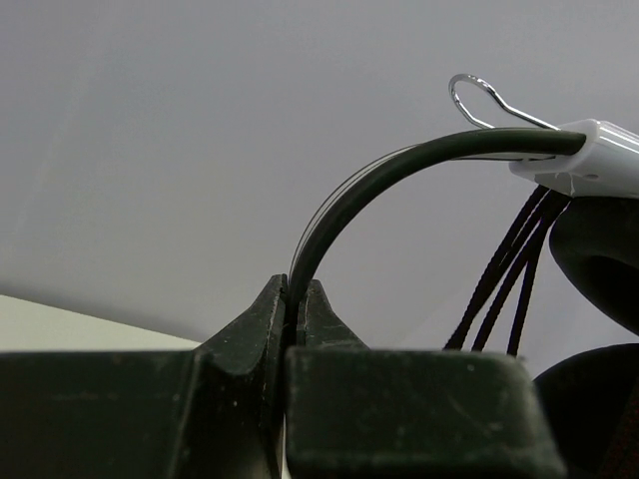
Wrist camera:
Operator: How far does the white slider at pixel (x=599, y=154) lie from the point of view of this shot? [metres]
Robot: Its depth is about 0.12 metres.
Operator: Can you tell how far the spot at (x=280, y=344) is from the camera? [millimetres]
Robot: Its depth is about 99 millimetres.
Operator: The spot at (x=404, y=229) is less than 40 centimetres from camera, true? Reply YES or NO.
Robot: NO
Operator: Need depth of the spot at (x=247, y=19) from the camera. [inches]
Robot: Roughly 18 inches from the viewpoint.
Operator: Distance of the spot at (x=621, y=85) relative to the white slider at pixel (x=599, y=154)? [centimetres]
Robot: That's roughly 73 centimetres.
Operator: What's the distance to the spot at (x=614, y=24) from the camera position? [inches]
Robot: Roughly 23 inches from the viewpoint.
